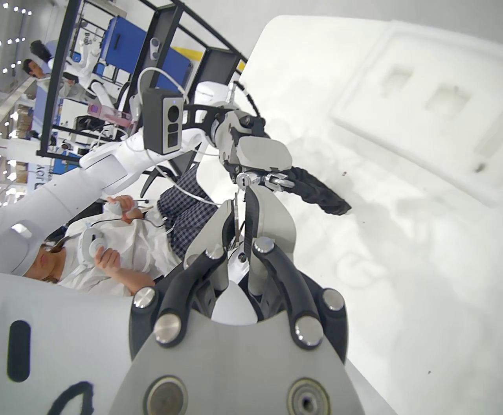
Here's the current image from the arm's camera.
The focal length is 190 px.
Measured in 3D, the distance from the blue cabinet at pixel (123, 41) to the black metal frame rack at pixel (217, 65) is one hundred four centimetres.
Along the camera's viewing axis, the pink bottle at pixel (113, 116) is ninety-three centimetres out.
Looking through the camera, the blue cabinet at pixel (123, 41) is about one hundred forty-four centimetres away.
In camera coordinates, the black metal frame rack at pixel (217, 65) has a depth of one hundred six centimetres.
